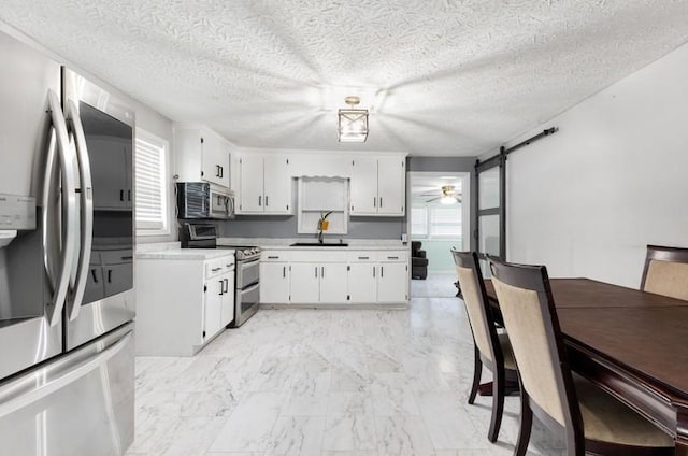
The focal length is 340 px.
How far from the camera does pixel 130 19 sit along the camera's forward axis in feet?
6.20

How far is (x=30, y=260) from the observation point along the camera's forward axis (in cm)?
103

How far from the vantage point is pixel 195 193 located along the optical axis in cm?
379

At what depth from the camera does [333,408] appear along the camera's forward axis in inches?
83.5

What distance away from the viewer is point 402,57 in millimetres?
2273

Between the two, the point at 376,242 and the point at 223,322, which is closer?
the point at 223,322

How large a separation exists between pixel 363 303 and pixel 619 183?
10.3ft

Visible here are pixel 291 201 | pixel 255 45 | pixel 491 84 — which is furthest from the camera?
pixel 291 201

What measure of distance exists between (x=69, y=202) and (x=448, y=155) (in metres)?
5.01

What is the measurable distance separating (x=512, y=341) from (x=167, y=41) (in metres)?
2.56

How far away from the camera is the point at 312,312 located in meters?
4.53

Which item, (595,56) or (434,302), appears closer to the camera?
(595,56)

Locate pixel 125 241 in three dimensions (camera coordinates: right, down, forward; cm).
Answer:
(-94, 6, 145)

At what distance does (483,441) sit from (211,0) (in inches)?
107

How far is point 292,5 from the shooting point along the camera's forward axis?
1746mm

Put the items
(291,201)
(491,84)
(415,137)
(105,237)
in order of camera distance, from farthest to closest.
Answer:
1. (291,201)
2. (415,137)
3. (491,84)
4. (105,237)

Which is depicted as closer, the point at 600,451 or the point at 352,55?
the point at 600,451

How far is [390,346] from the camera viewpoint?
10.6 feet

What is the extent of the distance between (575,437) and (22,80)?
2.05 meters

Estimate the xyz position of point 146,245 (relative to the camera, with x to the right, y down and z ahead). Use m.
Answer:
(-1.91, 0.17, 3.25)

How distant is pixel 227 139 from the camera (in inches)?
175

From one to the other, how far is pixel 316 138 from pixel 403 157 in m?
1.43

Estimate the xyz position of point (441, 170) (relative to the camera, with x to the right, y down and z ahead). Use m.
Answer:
(1.55, -0.92, 5.36)
